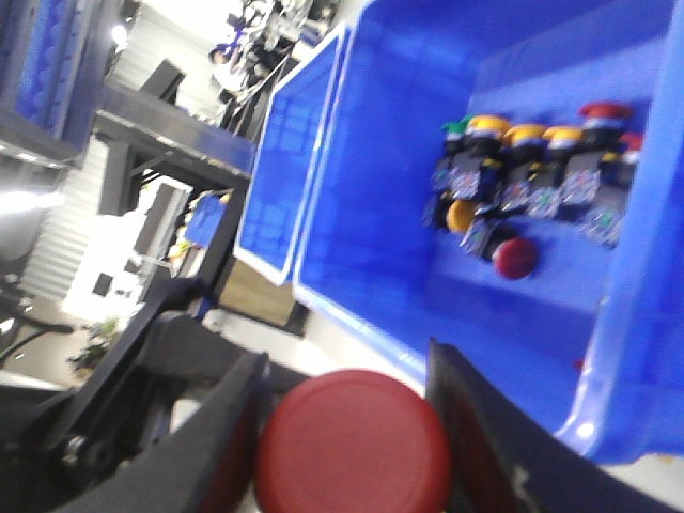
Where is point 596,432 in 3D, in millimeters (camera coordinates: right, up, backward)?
(89, -66, -187)

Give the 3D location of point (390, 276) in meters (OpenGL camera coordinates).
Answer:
(0.052, -0.036, -0.614)

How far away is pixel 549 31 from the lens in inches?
20.06

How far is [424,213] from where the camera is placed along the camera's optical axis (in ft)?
2.013

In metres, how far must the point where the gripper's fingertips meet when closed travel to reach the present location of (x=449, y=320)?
0.449

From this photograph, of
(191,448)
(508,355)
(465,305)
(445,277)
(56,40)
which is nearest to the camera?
(191,448)

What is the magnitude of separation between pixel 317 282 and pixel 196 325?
1.320 feet

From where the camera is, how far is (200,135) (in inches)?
39.58

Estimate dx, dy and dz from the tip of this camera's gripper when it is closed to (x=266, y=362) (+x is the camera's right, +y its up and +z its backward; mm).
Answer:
(-17, 7, 8)

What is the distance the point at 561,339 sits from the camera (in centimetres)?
41.1

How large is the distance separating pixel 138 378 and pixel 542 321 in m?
0.346

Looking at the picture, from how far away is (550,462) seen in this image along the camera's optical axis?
71mm

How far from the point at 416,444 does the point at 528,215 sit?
15.78 inches

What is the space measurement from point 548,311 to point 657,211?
0.255 metres

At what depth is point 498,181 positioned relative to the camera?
1.633 feet

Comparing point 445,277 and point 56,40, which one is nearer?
point 445,277

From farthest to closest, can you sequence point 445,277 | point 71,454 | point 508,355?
point 445,277
point 508,355
point 71,454

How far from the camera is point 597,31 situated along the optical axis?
17.61 inches

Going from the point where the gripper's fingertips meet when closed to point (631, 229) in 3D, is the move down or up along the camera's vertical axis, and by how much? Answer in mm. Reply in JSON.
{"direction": "up", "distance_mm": 38}

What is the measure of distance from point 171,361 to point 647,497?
5.65 inches

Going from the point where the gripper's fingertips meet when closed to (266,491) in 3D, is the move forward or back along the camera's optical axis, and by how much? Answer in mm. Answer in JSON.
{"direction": "back", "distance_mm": 30}

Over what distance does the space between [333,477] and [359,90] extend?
54.8 centimetres

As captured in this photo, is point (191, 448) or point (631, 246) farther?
point (631, 246)

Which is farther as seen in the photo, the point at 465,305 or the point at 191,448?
the point at 465,305

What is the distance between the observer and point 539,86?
505 millimetres

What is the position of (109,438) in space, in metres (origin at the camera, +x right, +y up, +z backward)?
(-0.075, -0.062, -0.168)

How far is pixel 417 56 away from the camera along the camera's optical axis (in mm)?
612
